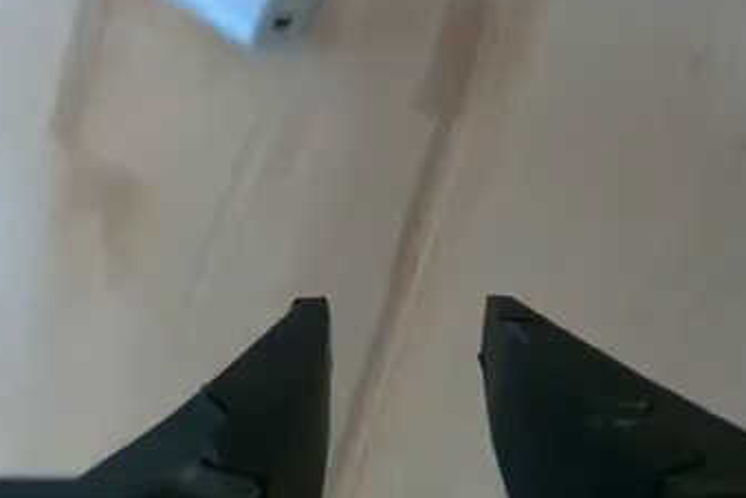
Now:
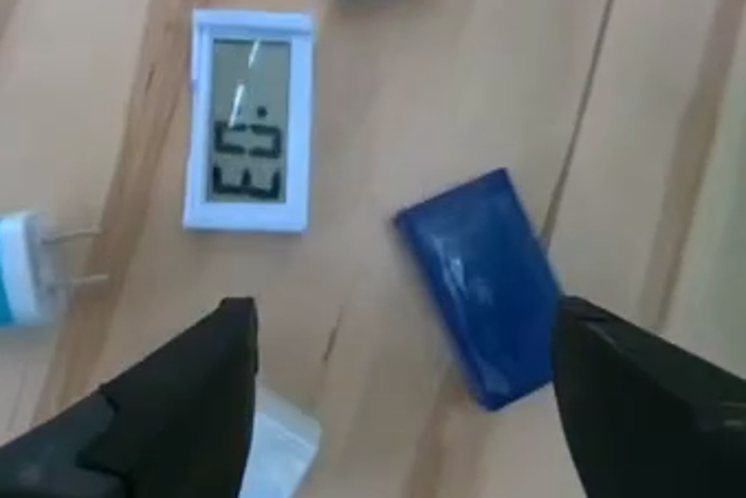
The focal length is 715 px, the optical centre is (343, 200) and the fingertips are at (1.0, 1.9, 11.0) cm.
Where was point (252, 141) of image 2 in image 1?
out of view
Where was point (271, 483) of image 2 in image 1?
out of view
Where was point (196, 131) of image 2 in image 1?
out of view
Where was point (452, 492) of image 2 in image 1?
[492, 57]
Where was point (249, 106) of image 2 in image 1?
out of view
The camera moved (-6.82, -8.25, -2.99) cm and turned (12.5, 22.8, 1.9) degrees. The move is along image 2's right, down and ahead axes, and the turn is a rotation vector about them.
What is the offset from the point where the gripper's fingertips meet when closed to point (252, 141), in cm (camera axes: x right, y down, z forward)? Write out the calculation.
Match in image 1: out of view, so can't triangulate
Estimated depth ≈ 20.1 cm
Right of the camera = (x - centre x) * depth / focal length = (252 - 343) * 20.1 / 715 = -2.6 cm
Down from the camera = (y - centre y) * depth / focal length = (141 - 200) * 20.1 / 715 = -1.7 cm
From the fingertips = (right, down, depth) - fingertips = (-2.6, -1.7, 20.1) - (1.0, 1.9, 11.0) = (-3.6, -3.6, 9.1) cm
Between the fingers? no
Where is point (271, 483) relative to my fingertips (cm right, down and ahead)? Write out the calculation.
Match in image 1: out of view, so can't triangulate
Estimated depth ≈ 17.9 cm
Right of the camera = (x - centre x) * depth / focal length = (271 - 343) * 17.9 / 715 = -1.8 cm
Down from the camera = (y - centre y) * depth / focal length = (483 - 200) * 17.9 / 715 = 7.1 cm
From the fingertips = (right, down, depth) - fingertips = (-1.8, 7.1, 17.9) - (1.0, 1.9, 11.0) = (-2.8, 5.2, 6.9) cm
Between the fingers? no
